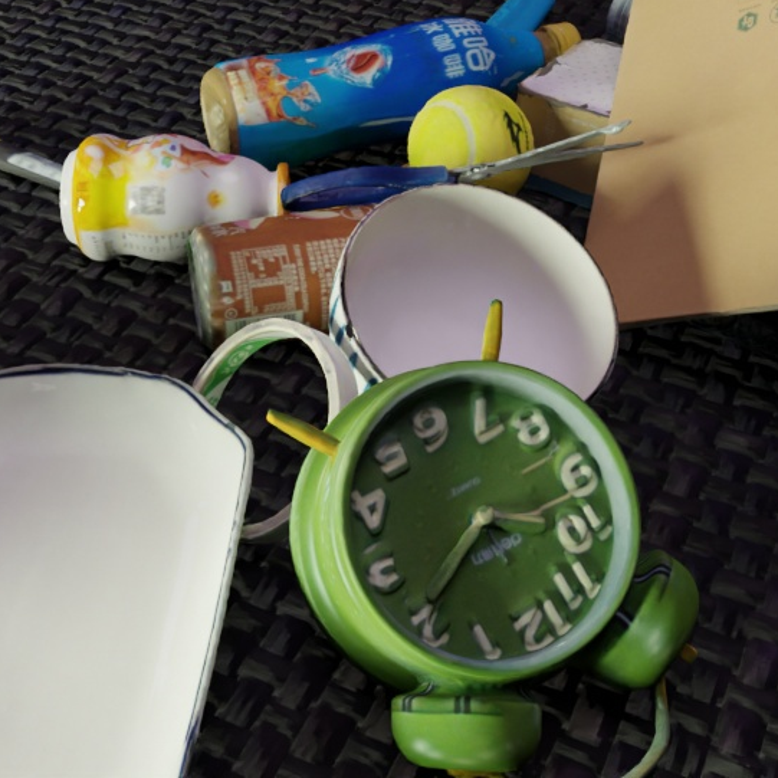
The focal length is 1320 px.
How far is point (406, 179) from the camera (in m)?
0.617
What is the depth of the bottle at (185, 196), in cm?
64.7
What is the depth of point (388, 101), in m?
0.703
